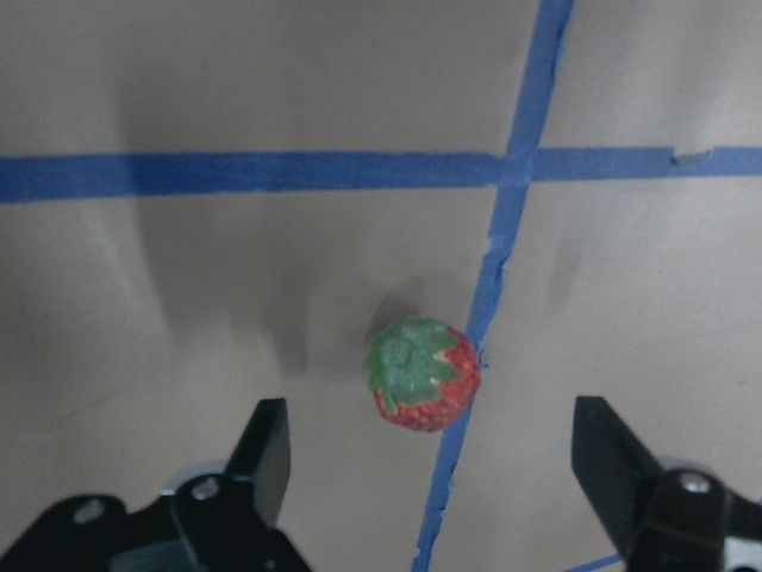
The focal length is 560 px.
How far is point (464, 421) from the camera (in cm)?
20.2
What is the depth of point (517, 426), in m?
0.215
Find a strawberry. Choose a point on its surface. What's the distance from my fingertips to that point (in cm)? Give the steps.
Where the fingertips would meet: at (430, 419), depth ~ 15.9 cm
Strawberry: at (422, 364), depth ~ 14.5 cm
Ahead = object depth - fingertip depth = 14.5 - 15.9 = -1.4 cm
Right of the fingertips ~ -0.3 cm
Down from the fingertips ~ -1.8 cm
Total distance = sqrt(ahead**2 + right**2 + down**2) = sqrt((-1.4)**2 + (-0.3)**2 + (-1.8)**2) = 2.3 cm
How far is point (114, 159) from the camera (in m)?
0.116
